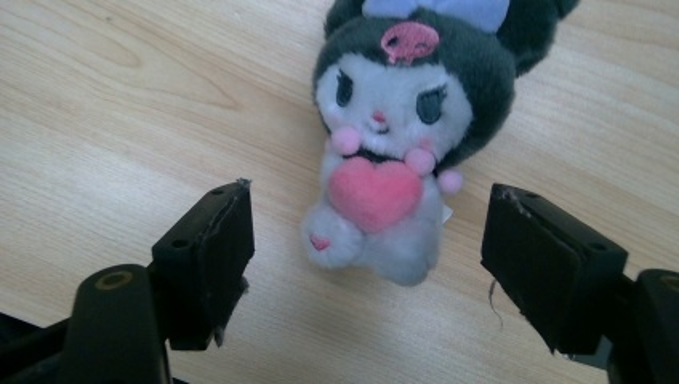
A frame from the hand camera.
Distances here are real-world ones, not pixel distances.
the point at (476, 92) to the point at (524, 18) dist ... 3.7 cm
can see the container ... no
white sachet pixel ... no white sachet visible
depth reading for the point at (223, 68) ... 15.9 cm
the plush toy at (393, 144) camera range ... 11.8 cm
